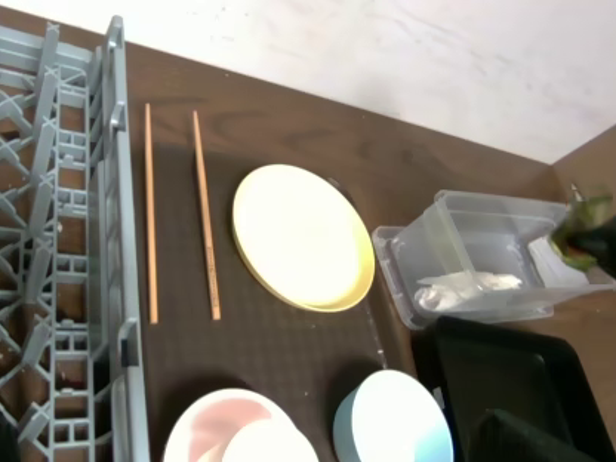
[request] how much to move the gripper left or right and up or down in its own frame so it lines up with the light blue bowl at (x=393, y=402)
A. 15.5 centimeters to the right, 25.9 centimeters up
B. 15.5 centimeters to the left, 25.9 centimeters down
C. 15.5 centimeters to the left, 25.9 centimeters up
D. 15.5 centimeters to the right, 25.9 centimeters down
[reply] D
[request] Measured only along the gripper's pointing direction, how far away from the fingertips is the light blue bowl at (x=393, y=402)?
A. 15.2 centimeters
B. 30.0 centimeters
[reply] B
